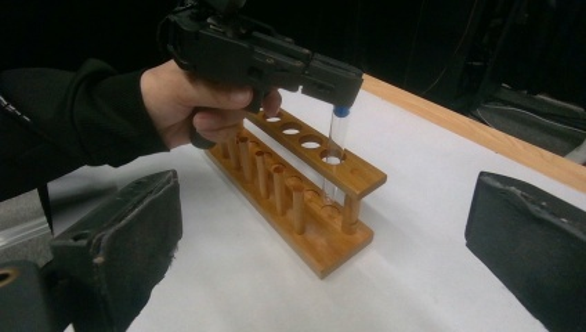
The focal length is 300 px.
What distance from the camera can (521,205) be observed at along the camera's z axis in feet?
0.229

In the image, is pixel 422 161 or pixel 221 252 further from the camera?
pixel 422 161

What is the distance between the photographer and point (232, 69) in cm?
19.4

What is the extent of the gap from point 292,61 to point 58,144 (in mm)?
215

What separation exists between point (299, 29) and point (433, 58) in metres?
0.649

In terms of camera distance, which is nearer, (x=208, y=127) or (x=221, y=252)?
(x=208, y=127)

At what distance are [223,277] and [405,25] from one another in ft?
4.899

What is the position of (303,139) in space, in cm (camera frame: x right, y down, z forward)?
(1.1, -2.6, 28.7)

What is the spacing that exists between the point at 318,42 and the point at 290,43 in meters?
1.437

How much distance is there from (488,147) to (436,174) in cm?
14.7

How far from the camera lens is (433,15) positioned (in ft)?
4.293

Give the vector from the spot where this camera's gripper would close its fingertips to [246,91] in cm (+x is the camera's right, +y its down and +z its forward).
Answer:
(-4.1, -6.1, 10.1)

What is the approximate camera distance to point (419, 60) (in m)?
1.446

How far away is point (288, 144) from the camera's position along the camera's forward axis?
0.282 m

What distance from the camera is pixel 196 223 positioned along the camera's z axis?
315mm

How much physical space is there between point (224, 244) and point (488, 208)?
0.255 metres

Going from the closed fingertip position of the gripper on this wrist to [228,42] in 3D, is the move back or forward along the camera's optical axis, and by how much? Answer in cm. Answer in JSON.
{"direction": "forward", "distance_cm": 7.4}

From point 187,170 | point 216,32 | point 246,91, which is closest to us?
point 216,32

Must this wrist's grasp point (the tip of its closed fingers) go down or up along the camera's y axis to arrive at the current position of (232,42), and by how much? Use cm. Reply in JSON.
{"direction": "up", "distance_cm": 8.5}

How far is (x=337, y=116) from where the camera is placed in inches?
9.24

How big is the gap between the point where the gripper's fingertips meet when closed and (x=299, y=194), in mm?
142

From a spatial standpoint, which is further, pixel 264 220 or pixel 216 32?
pixel 264 220

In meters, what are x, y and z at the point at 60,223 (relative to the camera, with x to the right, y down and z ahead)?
(-0.250, 0.061, 0.321)

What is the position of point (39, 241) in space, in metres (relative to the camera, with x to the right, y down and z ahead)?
(-0.937, 0.278, 1.104)

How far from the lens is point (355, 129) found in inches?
17.91

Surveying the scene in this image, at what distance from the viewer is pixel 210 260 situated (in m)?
0.281

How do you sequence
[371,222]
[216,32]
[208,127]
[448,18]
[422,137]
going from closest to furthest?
[216,32] → [208,127] → [371,222] → [422,137] → [448,18]
